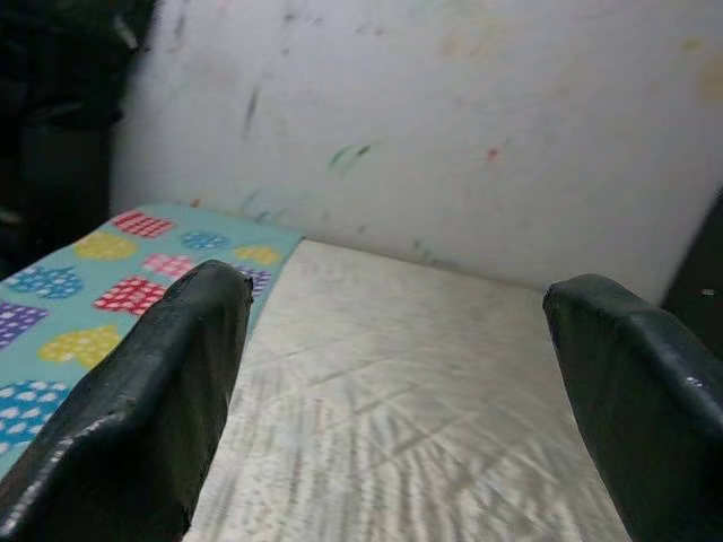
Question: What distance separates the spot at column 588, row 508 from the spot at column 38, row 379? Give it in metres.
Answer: roughly 0.781 m

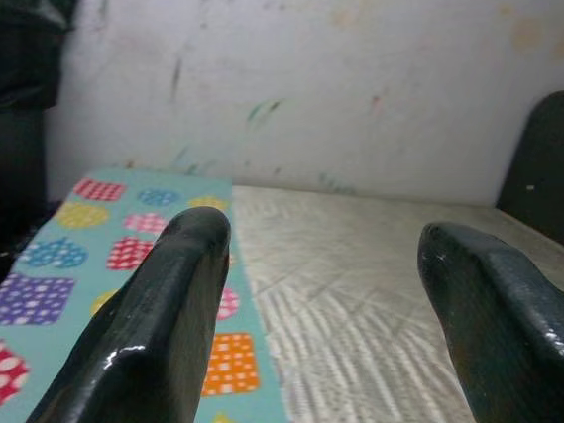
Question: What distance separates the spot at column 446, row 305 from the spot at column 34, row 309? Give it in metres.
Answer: roughly 0.755 m

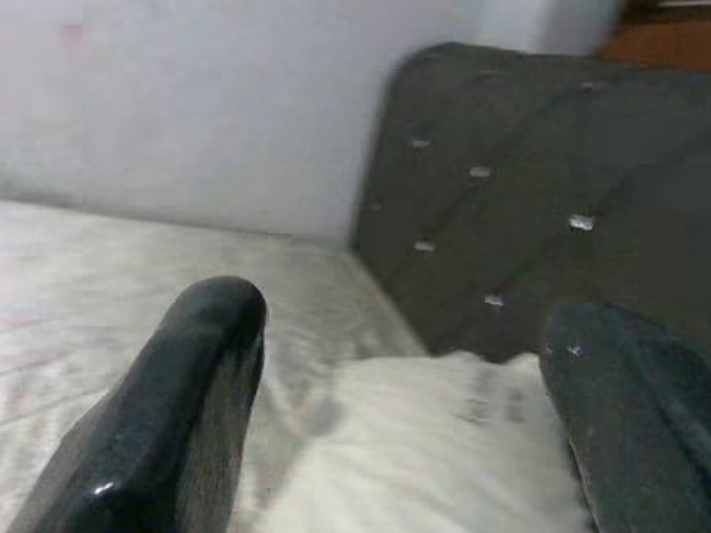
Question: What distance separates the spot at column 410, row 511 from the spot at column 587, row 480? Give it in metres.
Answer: roughly 0.392 m

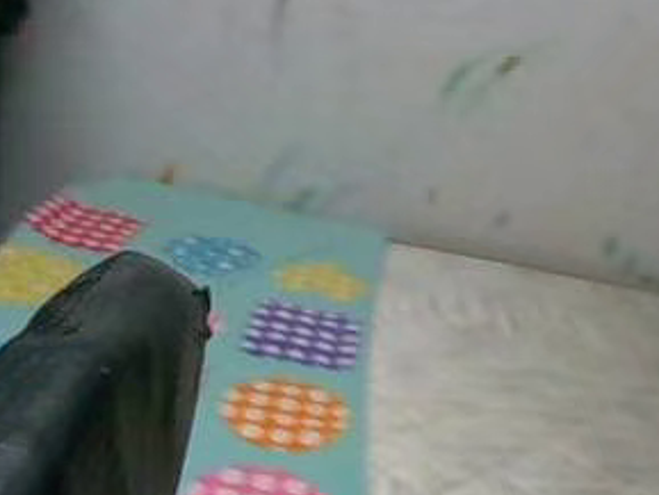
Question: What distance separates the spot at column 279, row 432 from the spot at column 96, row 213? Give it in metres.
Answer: roughly 0.497 m

